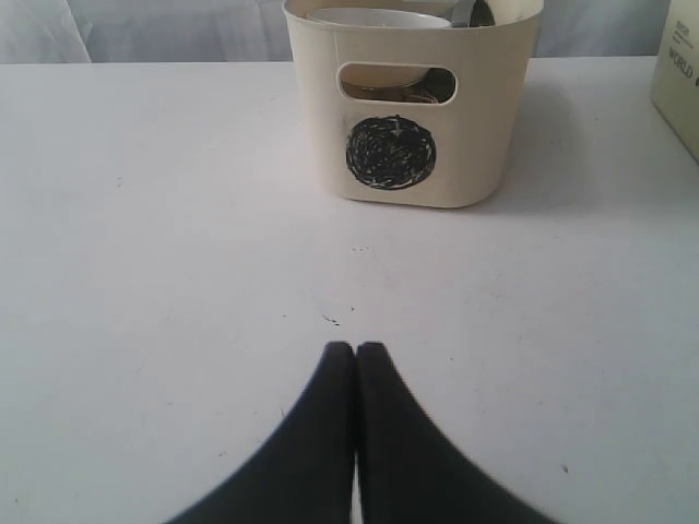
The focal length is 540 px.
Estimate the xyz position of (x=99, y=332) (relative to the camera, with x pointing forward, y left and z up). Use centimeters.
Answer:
(33.6, 15.3, -5.9)

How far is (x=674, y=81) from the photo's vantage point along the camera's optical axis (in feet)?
1.64

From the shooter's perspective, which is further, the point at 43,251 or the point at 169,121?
the point at 169,121

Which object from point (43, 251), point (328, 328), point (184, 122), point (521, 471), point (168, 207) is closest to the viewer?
point (521, 471)

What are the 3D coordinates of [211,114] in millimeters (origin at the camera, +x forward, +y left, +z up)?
(579, 147, 133)

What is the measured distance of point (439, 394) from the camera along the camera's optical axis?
11.37 inches

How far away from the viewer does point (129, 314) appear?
346mm

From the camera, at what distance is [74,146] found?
1.743 ft

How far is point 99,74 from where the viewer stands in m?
0.68

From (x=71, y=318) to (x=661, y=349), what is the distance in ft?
1.17

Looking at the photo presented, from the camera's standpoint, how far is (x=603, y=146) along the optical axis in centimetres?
48.8

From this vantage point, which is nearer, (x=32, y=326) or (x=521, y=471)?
(x=521, y=471)

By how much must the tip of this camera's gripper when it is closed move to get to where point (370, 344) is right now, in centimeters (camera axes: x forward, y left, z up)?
(19.5, -1.2, -3.0)

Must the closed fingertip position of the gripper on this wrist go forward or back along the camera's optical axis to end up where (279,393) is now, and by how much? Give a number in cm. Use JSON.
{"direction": "forward", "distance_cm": 17.4}

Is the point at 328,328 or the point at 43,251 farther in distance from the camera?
the point at 43,251

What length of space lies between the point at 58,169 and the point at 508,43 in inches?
15.90

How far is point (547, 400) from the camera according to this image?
0.28 metres

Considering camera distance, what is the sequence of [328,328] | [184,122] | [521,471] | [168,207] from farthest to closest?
[184,122] → [168,207] → [328,328] → [521,471]

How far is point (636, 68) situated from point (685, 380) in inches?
17.97

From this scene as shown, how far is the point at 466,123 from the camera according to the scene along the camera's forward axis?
14.37 inches

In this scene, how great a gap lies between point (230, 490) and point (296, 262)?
316mm

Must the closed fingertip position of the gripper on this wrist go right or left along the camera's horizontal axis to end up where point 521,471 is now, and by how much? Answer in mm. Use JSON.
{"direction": "right", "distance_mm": 80}

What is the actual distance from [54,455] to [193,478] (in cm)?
7.5

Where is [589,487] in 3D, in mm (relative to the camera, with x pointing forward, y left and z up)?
(247, -110, -114)

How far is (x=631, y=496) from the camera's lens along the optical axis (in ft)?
0.80

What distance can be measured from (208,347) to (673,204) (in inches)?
14.06

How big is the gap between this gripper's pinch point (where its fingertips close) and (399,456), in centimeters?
4.6
